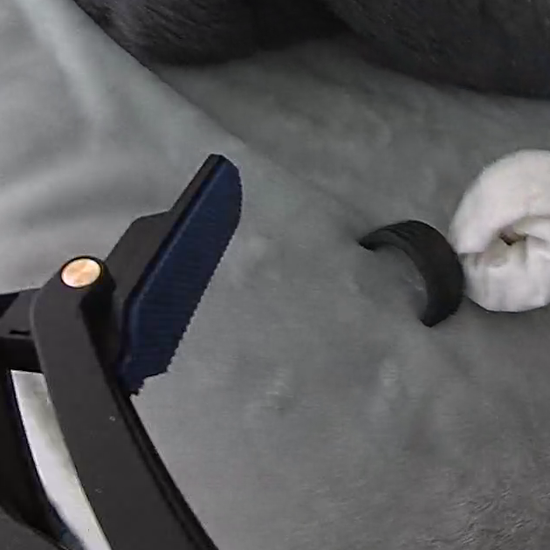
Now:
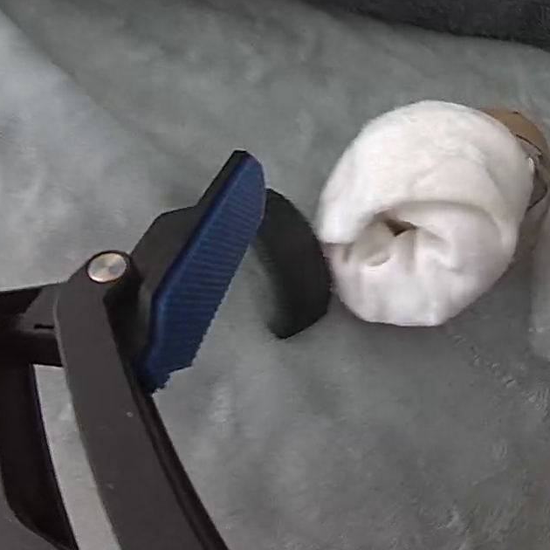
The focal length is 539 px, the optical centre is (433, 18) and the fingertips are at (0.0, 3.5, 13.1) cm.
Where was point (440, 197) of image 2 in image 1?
[546, 213]
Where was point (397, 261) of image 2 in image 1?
[514, 262]
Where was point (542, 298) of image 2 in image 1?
out of view
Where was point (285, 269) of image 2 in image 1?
[433, 275]
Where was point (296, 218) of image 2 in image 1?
[439, 238]
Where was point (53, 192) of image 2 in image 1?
[249, 232]
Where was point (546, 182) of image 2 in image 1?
out of view
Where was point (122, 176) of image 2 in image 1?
[305, 219]
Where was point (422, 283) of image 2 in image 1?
[533, 275]
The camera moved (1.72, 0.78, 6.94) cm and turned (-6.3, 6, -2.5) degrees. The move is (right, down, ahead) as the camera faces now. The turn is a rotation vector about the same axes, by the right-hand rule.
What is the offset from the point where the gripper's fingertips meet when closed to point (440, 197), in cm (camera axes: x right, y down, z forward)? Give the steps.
In image 1: (546, 213)
Lens distortion: too large to triangulate
Depth ≈ 12.8 cm
Right of the camera ≈ 0.2 cm
Down from the camera ≈ 4.4 cm
Offset = (right, down, depth) − fingertips = (0.2, 4.4, 12.8) − (0.0, 3.5, 13.1) = (0.2, 0.9, -0.3) cm
Between the fingers? yes
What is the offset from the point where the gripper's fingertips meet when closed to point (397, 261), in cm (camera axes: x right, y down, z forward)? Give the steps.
In image 1: (514, 262)
Lens distortion: too large to triangulate
Depth ≈ 13.3 cm
Right of the camera ≈ -1.0 cm
Down from the camera ≈ 6.5 cm
Offset = (right, down, depth) − fingertips = (-1.0, 6.5, 13.3) − (0.0, 3.5, 13.1) = (-1.0, 3.0, 0.2) cm
Between the fingers? no
